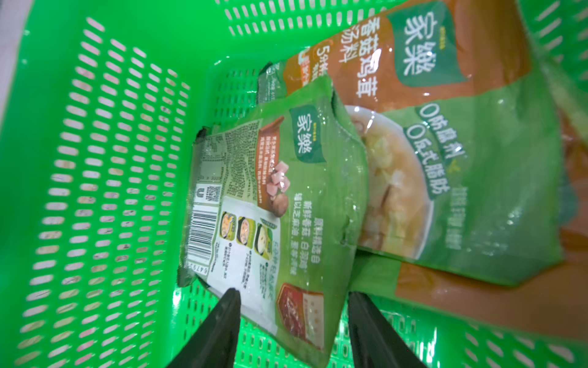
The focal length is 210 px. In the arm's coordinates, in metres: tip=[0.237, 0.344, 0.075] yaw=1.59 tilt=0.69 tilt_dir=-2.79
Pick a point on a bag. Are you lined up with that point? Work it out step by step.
Bag: at (439, 82)
Where the gripper would land if lowered vertically: (294, 295)
Gap right in the picture ~ 0.068 m
Gap up in the picture ~ 0.090 m
Picture right, in the arm's axes = (cos(yaw), sin(yaw)) = (cos(1.59), sin(1.59)) = (-0.019, 1.000)
Picture up, in the arm's axes = (-sin(yaw), cos(yaw)) = (-1.000, -0.019)
Move = gap right * picture right + gap up * picture up = 0.068 * (-0.019, 1.000) + 0.090 * (-1.000, -0.019) = (-0.091, 0.066) m
Target = tip + move = (0.237, 0.344) + (-0.091, 0.066) = (0.146, 0.410) m
Distance to move = sqrt((-0.091)**2 + 0.066**2) = 0.112 m
Lined up (within 0.02 m)? 0.112 >= 0.02, so no
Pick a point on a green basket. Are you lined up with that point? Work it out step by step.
Green basket: at (131, 72)
Where the gripper would land if lowered vertically: (294, 295)
Gap right in the picture ~ -0.114 m
Gap up in the picture ~ 0.125 m
Picture right, in the arm's axes = (cos(yaw), sin(yaw)) = (cos(1.59), sin(1.59)) = (-0.019, 1.000)
Picture up, in the arm's axes = (-sin(yaw), cos(yaw)) = (-1.000, -0.019)
Move = gap right * picture right + gap up * picture up = -0.114 * (-0.019, 1.000) + 0.125 * (-1.000, -0.019) = (-0.123, -0.116) m
Target = tip + move = (0.237, 0.344) + (-0.123, -0.116) = (0.114, 0.228) m
Distance to move = sqrt((-0.123)**2 + (-0.116)**2) = 0.169 m
Lined up (within 0.02 m)? 0.169 >= 0.02, so no
